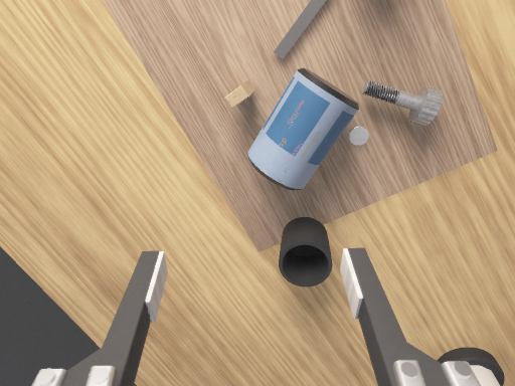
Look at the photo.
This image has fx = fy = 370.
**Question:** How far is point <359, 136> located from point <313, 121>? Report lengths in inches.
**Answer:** 3.8

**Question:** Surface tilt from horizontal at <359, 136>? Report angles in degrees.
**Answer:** 0

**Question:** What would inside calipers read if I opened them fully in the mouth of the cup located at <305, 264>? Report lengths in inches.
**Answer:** 2.1

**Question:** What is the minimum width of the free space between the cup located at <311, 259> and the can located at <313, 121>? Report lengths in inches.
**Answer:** 2.2

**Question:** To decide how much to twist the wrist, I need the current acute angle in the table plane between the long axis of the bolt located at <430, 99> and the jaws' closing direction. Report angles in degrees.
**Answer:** 17

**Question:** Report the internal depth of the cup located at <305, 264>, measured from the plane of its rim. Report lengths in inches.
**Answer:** 2.3

